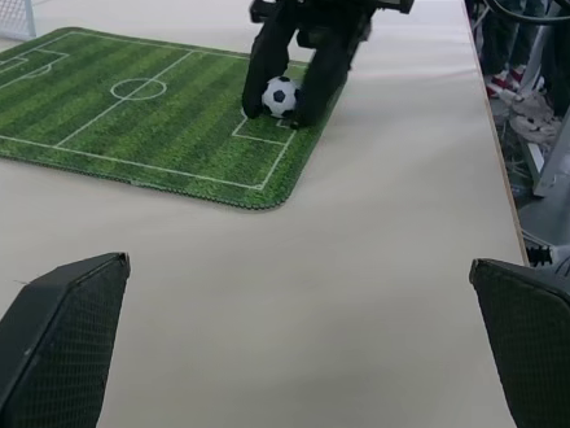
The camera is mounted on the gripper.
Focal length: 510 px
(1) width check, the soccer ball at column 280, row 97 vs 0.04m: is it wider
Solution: No.
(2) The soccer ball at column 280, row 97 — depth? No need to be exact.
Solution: About 28cm.
